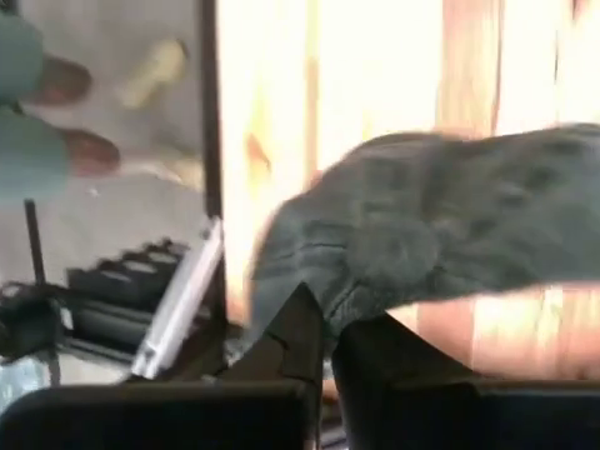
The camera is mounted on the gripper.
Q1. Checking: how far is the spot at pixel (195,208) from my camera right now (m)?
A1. 1.378 meters

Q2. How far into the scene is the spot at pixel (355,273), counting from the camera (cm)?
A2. 8.8 centimeters

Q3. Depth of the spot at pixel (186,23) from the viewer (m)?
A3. 1.272 meters

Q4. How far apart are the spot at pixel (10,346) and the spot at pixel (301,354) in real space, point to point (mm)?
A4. 477 millimeters

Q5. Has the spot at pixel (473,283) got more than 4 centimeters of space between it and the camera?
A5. yes

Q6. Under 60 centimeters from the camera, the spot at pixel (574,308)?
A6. yes

